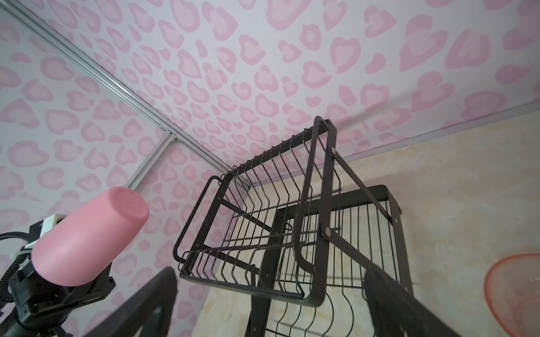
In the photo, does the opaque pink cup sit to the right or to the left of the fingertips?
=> Left.
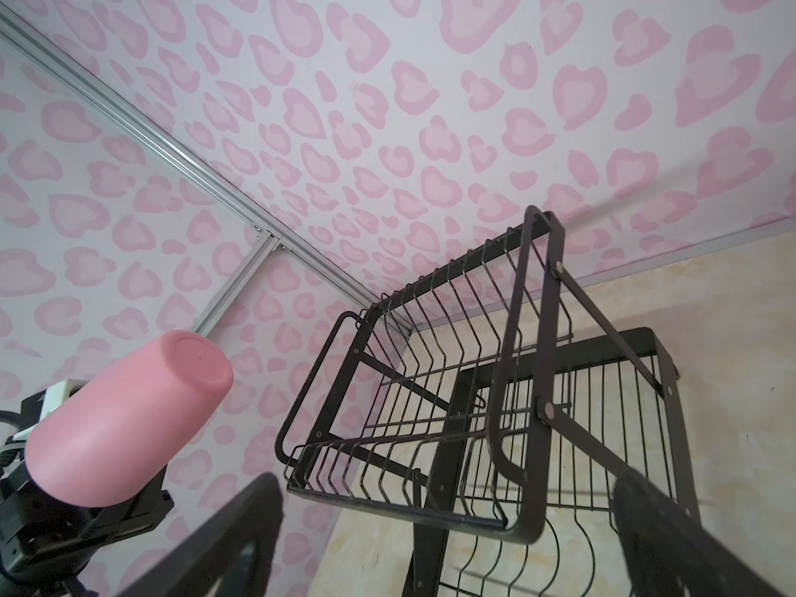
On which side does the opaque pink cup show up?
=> Left.
